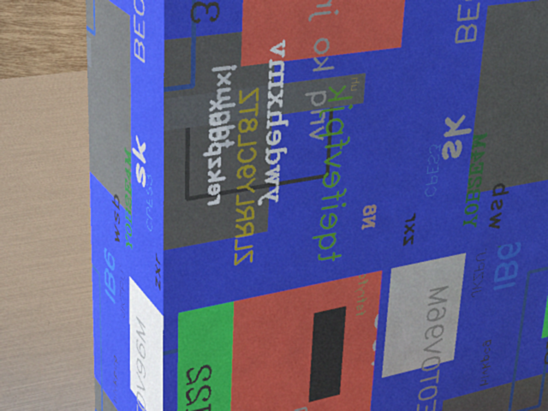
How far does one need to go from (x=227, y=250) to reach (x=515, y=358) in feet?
0.378

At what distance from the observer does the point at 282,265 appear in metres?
0.332

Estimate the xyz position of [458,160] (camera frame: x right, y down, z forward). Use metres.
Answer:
(0.051, -0.012, 0.346)

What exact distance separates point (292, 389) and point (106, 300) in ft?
0.197

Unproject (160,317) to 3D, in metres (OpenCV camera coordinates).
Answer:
(-0.029, 0.029, 0.322)

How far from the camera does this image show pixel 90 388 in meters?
0.606

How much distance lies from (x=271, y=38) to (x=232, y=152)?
1.18 inches

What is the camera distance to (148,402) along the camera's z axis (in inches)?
13.45

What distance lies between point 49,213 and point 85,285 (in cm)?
10.0

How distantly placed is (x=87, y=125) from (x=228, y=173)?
0.633 m

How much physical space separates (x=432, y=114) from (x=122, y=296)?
0.100 metres

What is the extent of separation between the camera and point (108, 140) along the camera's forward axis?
33.8 centimetres

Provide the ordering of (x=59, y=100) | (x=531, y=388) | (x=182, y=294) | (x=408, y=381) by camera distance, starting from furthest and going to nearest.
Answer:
(x=59, y=100)
(x=531, y=388)
(x=408, y=381)
(x=182, y=294)

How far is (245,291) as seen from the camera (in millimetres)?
329

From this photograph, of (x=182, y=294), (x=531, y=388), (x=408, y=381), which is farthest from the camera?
(x=531, y=388)

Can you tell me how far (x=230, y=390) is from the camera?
0.340 metres

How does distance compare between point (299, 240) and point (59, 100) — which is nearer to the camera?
point (299, 240)

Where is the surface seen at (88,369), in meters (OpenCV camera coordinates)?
(-0.093, 0.082, 0.622)

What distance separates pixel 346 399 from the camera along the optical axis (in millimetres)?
362

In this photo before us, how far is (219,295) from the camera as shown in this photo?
326 mm

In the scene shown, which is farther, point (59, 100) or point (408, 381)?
point (59, 100)

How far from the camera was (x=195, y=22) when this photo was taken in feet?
0.958

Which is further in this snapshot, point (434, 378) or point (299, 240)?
point (434, 378)
